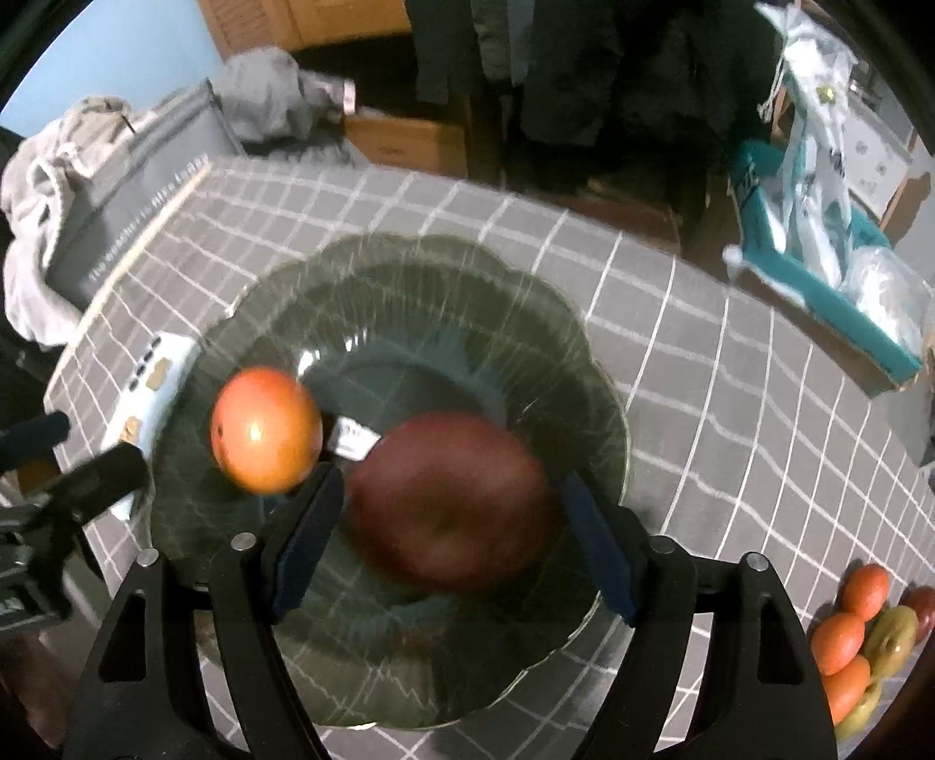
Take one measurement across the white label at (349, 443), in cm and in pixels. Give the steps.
True size ≈ 2.1 cm
Endpoints: (342, 457), (360, 424)
Size in the image = √((360 − 342)² + (457 − 424)²) = 38 px
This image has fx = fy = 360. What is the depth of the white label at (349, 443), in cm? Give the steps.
Distance = focal length × true size ÷ size in the image = 360 × 2.1 ÷ 38 = 19.9 cm
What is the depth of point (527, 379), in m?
0.167
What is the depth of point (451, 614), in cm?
14.4
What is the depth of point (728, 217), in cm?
31.4
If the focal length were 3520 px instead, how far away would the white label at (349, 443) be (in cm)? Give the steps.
Distance = focal length × true size ÷ size in the image = 3520 × 2.1 ÷ 38 = 194.5 cm
